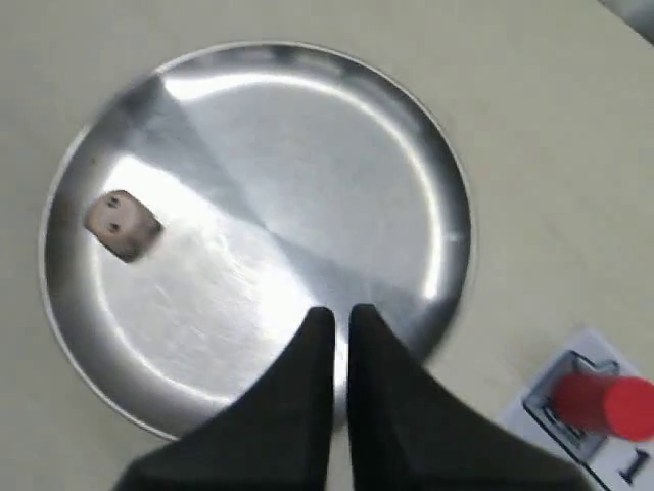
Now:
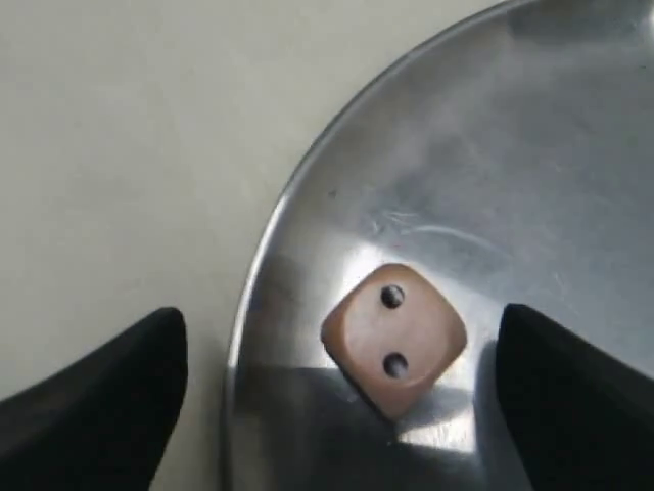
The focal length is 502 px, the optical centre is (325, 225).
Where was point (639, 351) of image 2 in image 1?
[240, 215]
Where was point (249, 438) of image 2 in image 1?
[55, 277]
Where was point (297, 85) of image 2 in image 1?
[67, 99]
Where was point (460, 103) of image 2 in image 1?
[156, 106]
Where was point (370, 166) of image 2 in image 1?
[110, 142]
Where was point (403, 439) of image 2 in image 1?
[132, 267]
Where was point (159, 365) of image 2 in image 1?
on the gripper
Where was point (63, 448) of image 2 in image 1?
on the gripper
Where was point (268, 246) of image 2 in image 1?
[56, 188]
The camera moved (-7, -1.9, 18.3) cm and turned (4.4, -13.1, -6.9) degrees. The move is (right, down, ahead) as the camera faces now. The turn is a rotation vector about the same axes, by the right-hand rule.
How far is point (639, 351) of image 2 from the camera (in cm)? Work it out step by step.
Match in image 1: (240, 215)
Lens distortion: small
With the camera's turn undone = (240, 215) rotated by (-4.4, 13.1, 6.9) degrees = (355, 250)
Shift in x = 355 - 639 = -284 px
Pixels from centre = 355 - 325 = 30 px
Depth = (focal length * move right - pixels from centre * move ahead) / shift = (502 * (-7) - 30 * 18.3) / (-284) = (-3514 - 549) / (-284) = -4063 / (-284) = 14.3 cm
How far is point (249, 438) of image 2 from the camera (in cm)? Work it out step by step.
Match in image 1: (55, 277)
Lens distortion: small
With the camera's turn undone = (55, 277) rotated by (-4.4, 13.1, 6.9) degrees = (181, 286)
Shift in y = 286 - 438 = -152 px
Pixels from centre = 286 - 225 = 61 px
Depth = (focal length * move down - pixels from centre * move ahead) / shift = (502 * (-1.9) - 61 * 18.3) / (-152) = (-953.8 - 1116.3) / (-152) = -2070.1 / (-152) = 13.6 cm
